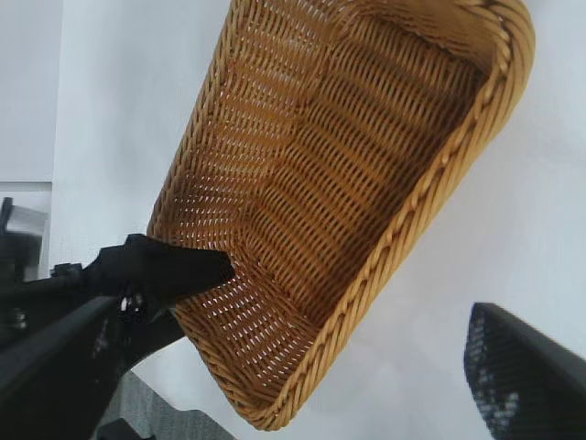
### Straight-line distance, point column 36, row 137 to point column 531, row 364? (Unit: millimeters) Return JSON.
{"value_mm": 751}

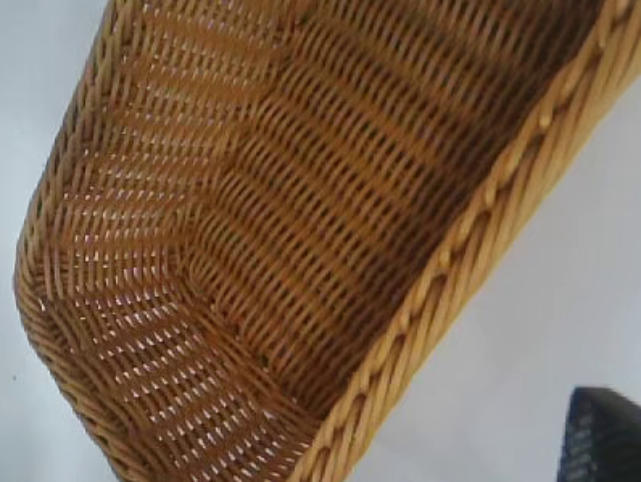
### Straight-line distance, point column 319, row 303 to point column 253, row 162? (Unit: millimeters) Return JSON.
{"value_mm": 75}

